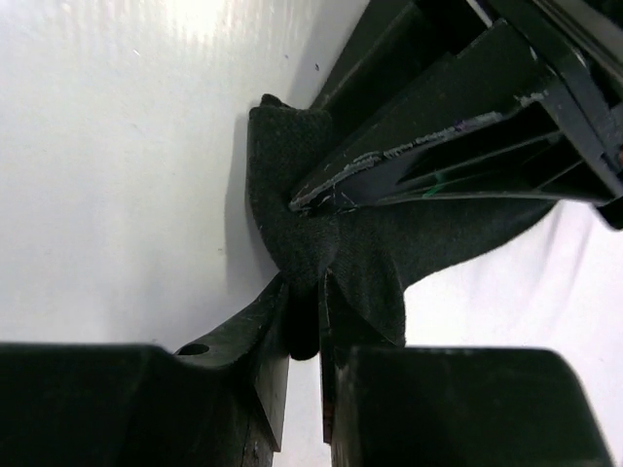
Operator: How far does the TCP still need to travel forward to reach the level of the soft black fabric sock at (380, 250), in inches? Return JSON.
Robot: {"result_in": 1}
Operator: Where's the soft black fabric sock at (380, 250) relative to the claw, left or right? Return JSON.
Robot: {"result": "right"}
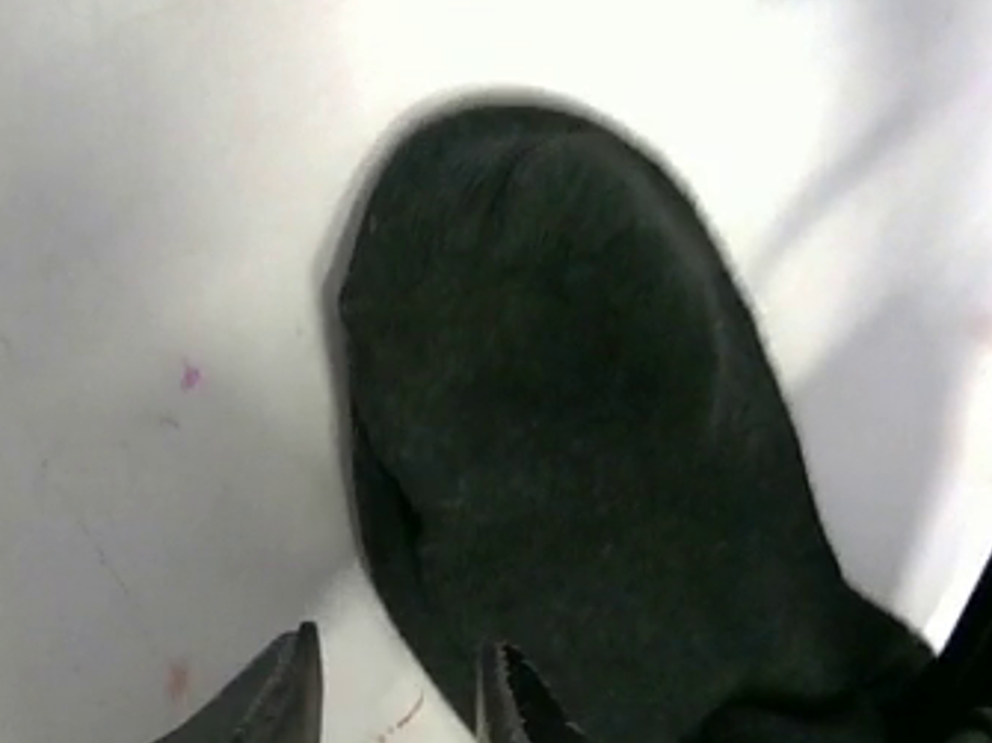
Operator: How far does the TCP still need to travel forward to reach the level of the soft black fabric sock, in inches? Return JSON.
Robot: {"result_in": 2}
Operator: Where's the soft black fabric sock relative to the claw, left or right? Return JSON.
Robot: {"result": "right"}
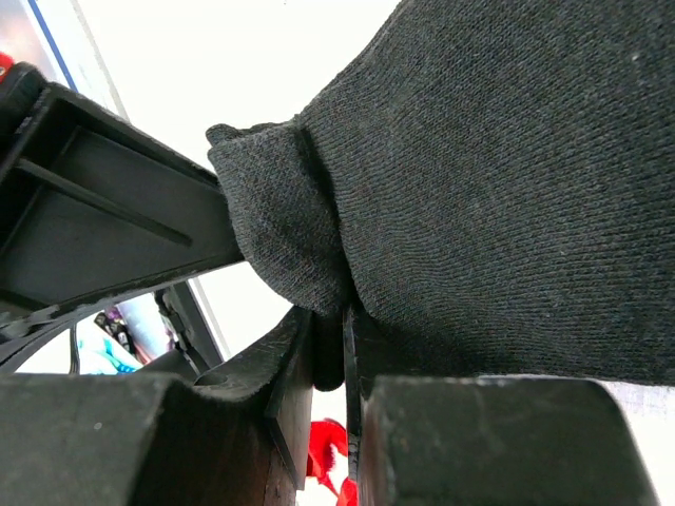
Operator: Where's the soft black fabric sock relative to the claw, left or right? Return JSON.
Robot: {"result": "right"}
